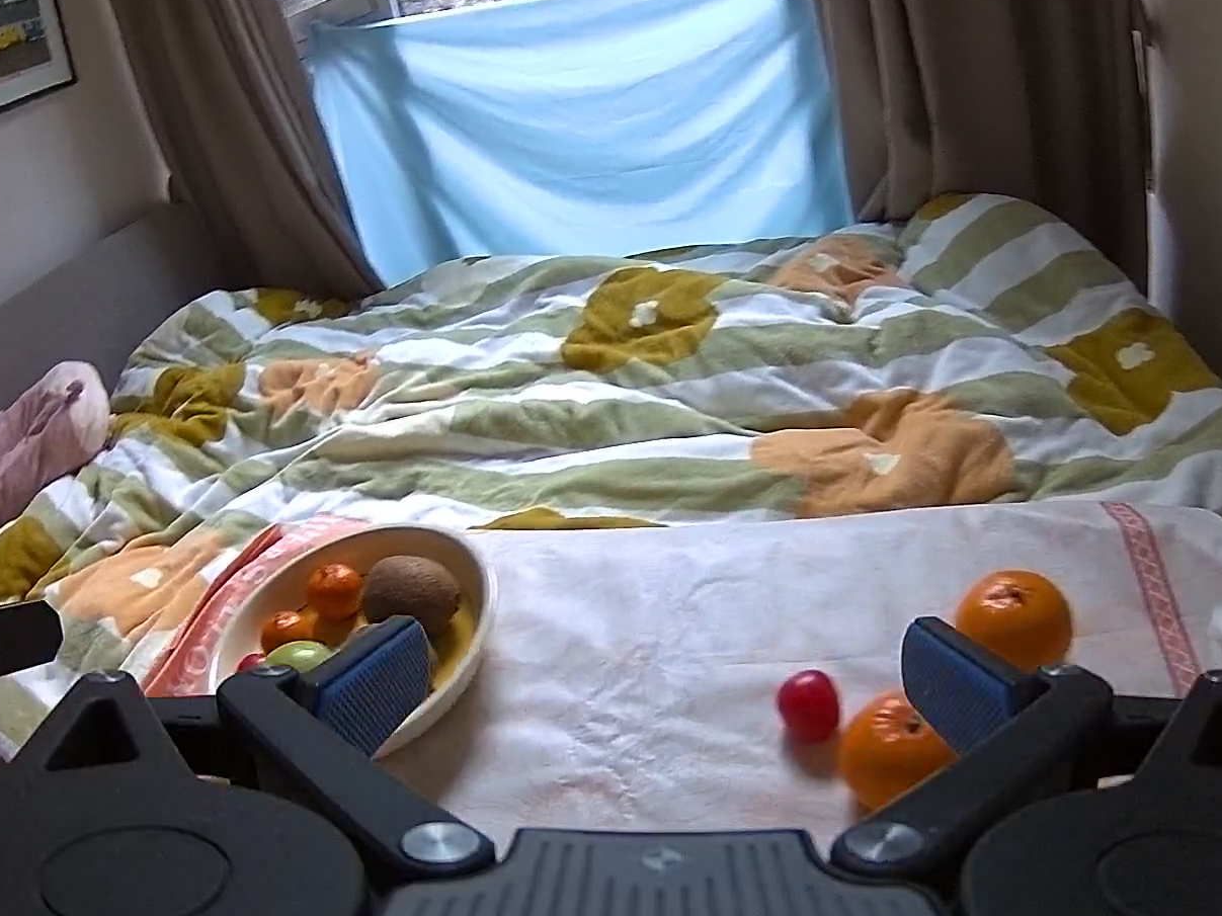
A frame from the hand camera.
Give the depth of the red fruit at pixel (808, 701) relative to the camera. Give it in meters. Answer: Around 0.333 m.
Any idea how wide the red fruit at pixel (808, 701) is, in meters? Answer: The red fruit at pixel (808, 701): about 0.028 m.
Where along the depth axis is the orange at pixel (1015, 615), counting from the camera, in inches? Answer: Around 12.3 in.
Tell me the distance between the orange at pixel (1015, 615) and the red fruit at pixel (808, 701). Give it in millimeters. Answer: Best guess: 105 mm.
